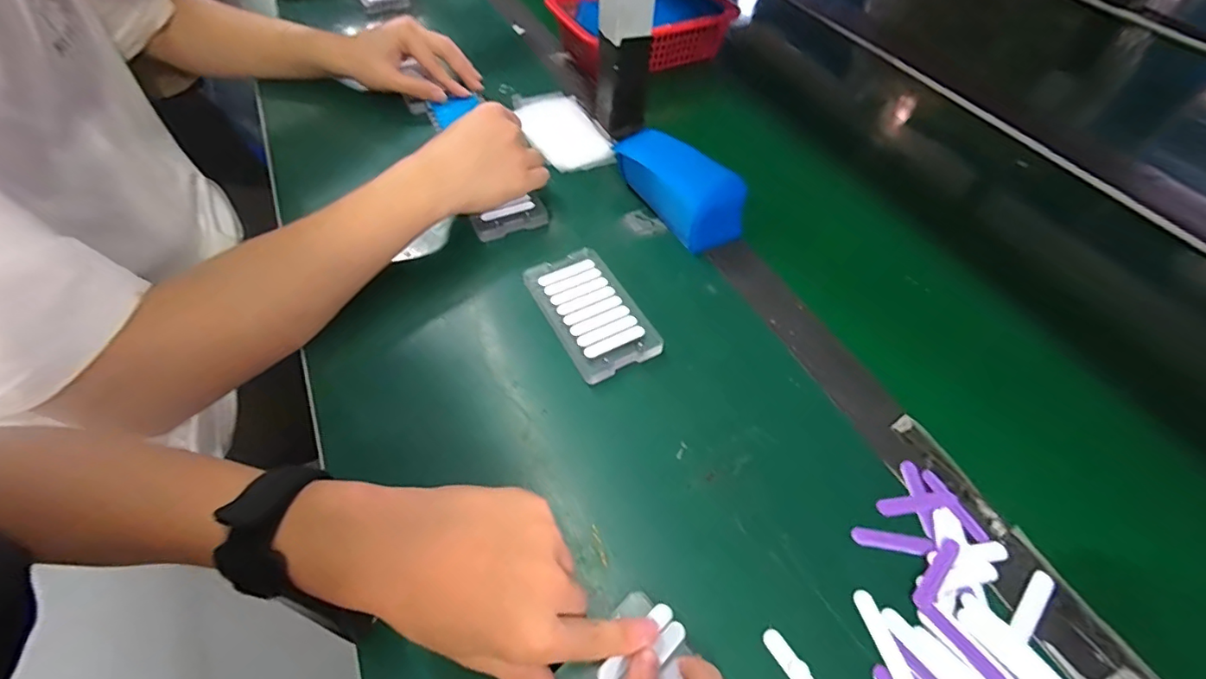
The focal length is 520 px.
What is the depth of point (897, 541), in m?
0.33
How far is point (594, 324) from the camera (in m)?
0.42
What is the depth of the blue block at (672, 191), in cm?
49.7
